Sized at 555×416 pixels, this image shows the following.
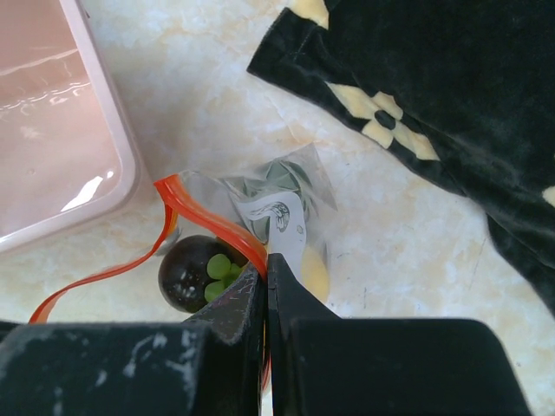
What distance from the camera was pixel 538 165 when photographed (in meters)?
0.287

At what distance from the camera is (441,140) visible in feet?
1.216

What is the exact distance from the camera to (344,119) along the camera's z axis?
1.326 feet

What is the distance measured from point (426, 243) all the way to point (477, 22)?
0.238m

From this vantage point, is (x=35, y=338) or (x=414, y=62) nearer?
(x=35, y=338)

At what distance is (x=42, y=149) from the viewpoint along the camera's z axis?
0.384 metres

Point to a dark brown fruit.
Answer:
(195, 273)

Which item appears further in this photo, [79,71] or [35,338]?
[79,71]

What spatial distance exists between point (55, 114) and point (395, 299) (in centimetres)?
44.9

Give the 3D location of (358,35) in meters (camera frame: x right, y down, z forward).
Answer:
(0.084, -0.181, 0.349)

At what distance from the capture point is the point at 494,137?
29.9cm

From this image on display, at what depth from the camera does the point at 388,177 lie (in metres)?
0.411

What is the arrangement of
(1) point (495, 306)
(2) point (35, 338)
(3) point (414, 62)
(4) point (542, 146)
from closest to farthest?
1. (2) point (35, 338)
2. (4) point (542, 146)
3. (3) point (414, 62)
4. (1) point (495, 306)

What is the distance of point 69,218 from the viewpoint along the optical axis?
0.793 feet

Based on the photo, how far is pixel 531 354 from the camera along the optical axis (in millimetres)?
402

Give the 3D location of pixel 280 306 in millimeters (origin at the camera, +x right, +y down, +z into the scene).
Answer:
(1, 24, 87)

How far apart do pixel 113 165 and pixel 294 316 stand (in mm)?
372

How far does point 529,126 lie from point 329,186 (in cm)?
19.8
